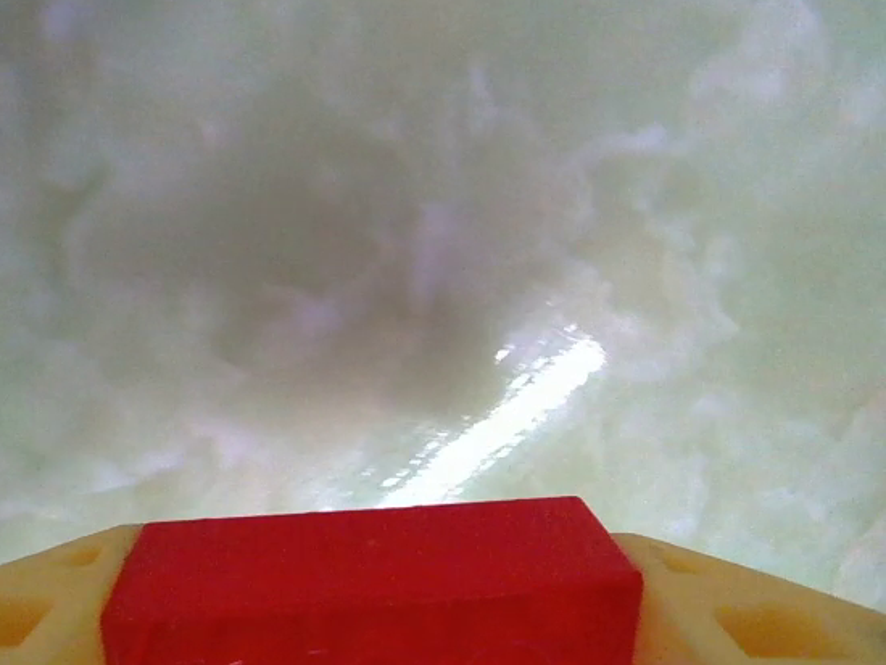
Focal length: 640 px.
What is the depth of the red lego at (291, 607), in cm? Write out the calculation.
Real size ~ 6.2 cm
Opposite edges: (105, 607), (638, 607)
Apparent size = 638 - 105 = 533 px
Depth = focal length * real size / apparent size = 640 * 6.2 / 533 = 7.4 cm
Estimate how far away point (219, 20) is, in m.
0.127
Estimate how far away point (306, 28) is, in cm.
12.8
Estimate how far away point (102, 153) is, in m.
0.132
